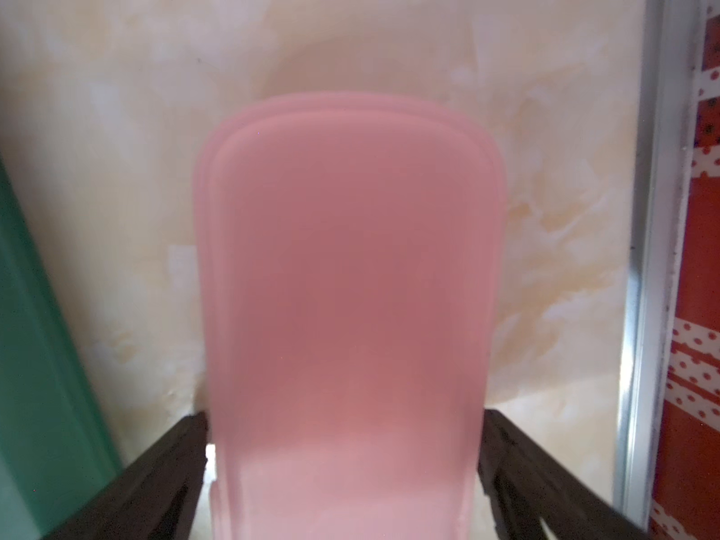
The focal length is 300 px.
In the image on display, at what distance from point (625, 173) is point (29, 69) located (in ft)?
0.54

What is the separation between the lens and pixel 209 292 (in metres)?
0.08

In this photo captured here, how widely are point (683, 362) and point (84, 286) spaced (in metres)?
0.25

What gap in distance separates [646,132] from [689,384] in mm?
134

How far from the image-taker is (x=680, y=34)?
0.09 m

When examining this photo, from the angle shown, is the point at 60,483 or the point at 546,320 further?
the point at 546,320

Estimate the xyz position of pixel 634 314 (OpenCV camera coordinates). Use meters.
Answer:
(0.090, 0.014, 0.107)

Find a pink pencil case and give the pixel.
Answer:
(347,261)

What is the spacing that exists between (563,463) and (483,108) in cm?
11.7

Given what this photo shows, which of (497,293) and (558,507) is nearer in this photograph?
(558,507)

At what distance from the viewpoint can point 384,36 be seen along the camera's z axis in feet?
0.26

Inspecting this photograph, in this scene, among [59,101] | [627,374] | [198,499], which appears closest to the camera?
[59,101]

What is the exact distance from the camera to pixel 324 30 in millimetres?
77

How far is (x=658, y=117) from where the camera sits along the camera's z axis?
0.10 meters

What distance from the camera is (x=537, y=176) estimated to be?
93 millimetres

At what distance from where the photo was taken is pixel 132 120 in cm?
7.3

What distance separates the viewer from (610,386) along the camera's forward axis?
0.366ft

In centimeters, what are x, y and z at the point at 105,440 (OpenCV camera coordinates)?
(-7.6, 4.8, 8.5)
